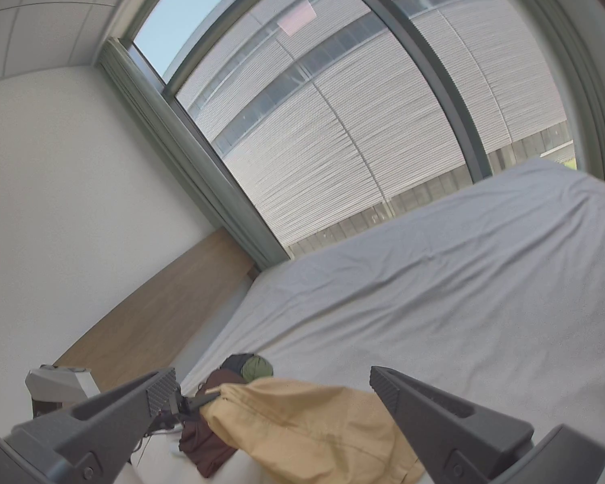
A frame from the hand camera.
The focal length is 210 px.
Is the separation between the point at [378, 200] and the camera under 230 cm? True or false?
True.

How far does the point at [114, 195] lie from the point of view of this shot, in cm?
About 94.5 cm from the camera.

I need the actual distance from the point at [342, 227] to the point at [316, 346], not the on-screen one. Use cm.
approx 95.4 cm

